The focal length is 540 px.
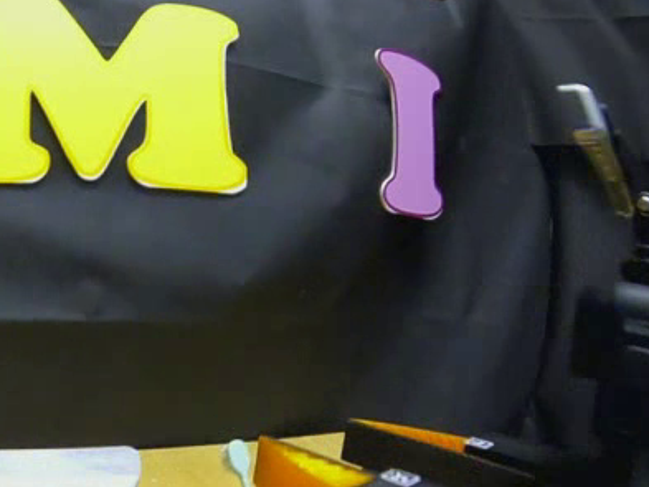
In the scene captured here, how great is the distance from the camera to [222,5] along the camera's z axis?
69.7cm

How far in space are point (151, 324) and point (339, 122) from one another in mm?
437

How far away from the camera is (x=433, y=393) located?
0.885 meters

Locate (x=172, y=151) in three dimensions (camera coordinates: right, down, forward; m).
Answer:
(-0.172, -0.129, 0.613)

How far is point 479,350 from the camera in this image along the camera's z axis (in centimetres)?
96.4

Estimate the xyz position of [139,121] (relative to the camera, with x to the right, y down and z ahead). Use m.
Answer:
(-0.203, -0.173, 0.596)

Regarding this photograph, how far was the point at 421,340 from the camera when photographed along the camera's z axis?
864 mm

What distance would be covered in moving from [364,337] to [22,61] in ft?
2.029

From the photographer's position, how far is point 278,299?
677 millimetres

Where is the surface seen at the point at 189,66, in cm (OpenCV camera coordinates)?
(-14.4, -26.5, 64.4)

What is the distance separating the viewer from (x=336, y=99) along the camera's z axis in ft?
2.554

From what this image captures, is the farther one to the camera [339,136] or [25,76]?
[339,136]

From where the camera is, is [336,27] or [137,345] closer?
[137,345]

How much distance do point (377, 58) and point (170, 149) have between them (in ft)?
1.452

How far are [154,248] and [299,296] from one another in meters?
0.211

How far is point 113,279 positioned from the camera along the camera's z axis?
1.805ft

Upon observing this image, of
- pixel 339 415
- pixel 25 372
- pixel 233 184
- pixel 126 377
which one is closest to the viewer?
pixel 25 372

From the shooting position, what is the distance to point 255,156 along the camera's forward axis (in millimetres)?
682

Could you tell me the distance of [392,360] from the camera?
823 mm

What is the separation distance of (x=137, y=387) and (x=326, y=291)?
0.299 m

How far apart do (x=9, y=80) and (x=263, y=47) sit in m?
0.358

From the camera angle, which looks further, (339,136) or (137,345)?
(339,136)

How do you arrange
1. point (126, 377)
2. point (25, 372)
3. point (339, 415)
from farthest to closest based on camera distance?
point (339, 415) > point (126, 377) > point (25, 372)
